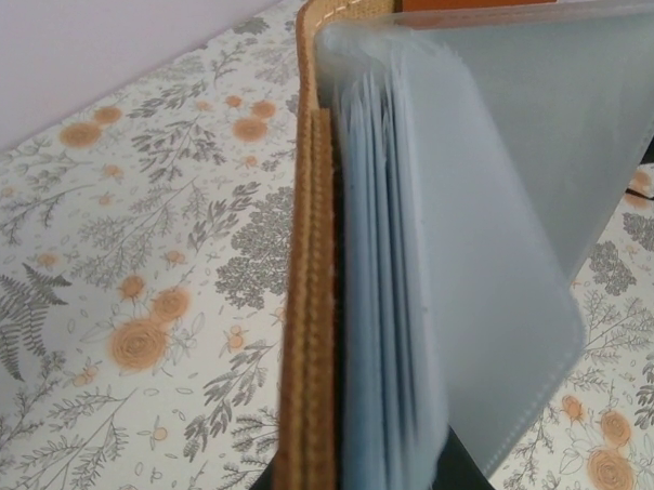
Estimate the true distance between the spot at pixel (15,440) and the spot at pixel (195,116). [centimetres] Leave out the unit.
36.8
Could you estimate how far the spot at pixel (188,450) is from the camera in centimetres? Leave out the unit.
35.1
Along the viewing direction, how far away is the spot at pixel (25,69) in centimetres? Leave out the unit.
48.3
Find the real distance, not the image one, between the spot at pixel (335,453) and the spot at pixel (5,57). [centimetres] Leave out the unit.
53.9
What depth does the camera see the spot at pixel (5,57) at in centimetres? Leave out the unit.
46.1
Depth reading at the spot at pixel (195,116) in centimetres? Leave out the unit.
56.3
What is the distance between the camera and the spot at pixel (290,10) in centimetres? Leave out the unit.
73.0
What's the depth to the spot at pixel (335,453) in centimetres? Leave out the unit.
6.4
